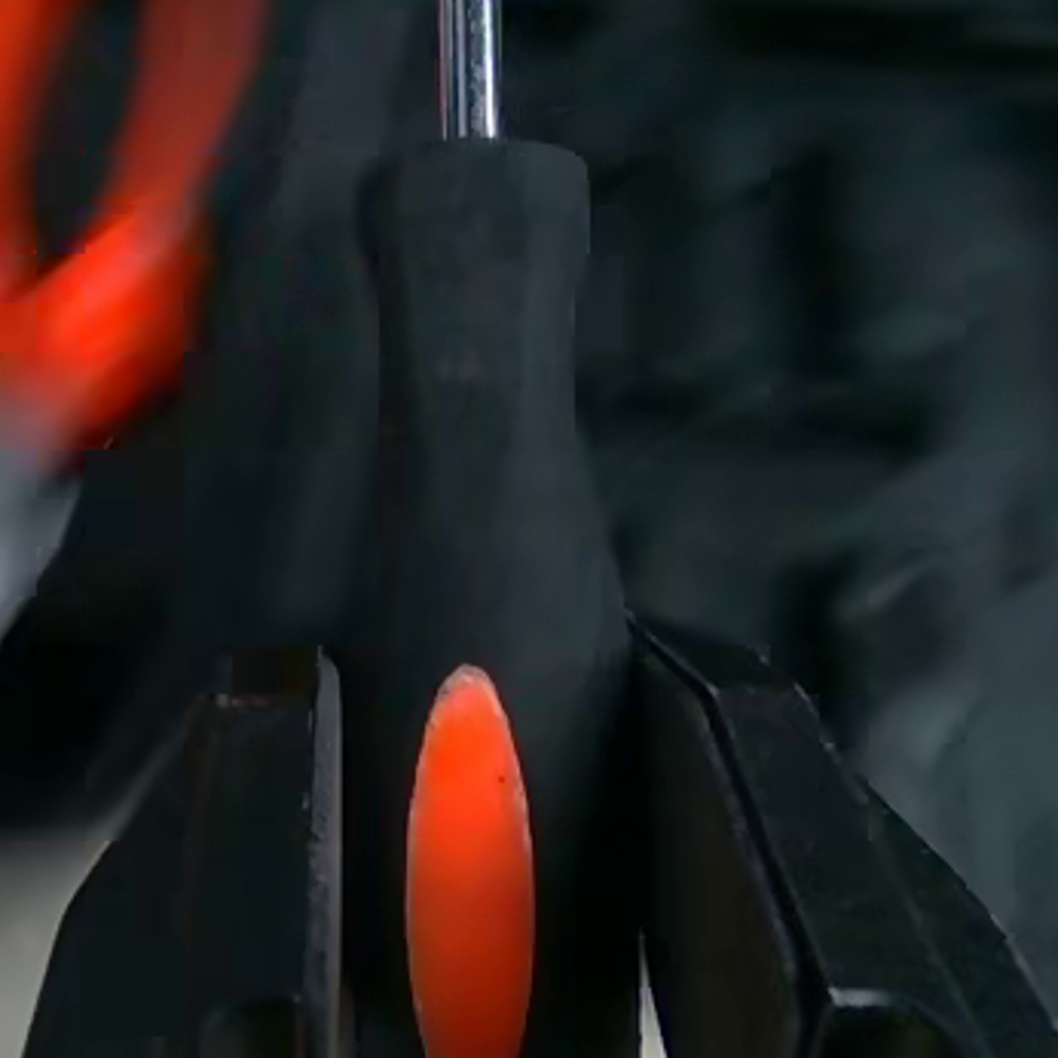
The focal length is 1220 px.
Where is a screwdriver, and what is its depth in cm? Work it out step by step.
Position in the image: (478, 750)
Endpoints: (366, 573), (617, 568)
Apparent span = √((617 - 366)² + (573 - 568)²) = 251 px
Real span ≈ 1.7 cm
Distance from the camera = focal length × real span / apparent span = 1220 × 1.7 / 251 = 8.3 cm
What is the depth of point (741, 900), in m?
0.064
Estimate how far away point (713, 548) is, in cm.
16.7
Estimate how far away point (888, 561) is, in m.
0.168
